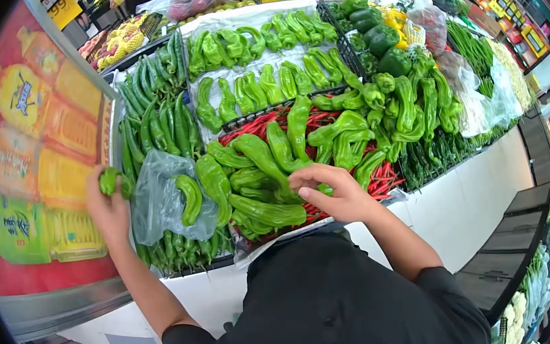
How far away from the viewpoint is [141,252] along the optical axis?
1.371 ft

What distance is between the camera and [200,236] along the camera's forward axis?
43.6 cm

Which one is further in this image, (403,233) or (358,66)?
(358,66)

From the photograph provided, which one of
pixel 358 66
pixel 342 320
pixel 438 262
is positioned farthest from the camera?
pixel 358 66

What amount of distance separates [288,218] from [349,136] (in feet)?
0.779

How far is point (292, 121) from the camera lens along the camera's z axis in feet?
1.477

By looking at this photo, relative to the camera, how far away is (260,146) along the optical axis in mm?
457

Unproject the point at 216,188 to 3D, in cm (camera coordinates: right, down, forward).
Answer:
(-12.9, 3.5, 43.8)

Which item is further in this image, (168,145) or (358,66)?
(358,66)

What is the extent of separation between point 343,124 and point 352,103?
0.212 ft

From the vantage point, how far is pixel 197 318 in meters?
1.250

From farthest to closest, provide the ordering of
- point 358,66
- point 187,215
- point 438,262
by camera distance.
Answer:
1. point 358,66
2. point 187,215
3. point 438,262

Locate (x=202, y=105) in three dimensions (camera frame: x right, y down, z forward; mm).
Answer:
(-215, -197, 560)

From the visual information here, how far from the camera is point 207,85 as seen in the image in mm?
570

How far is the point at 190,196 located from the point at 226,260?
0.687 ft

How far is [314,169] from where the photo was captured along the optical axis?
0.981ft

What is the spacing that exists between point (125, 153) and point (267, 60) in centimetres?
52.5

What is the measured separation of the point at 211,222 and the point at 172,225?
0.103 m

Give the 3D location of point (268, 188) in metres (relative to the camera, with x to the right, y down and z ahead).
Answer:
(-0.015, 0.037, 0.478)

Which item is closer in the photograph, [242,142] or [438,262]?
[438,262]

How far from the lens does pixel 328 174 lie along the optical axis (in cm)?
29.1

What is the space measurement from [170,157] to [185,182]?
72 mm

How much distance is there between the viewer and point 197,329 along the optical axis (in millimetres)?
286
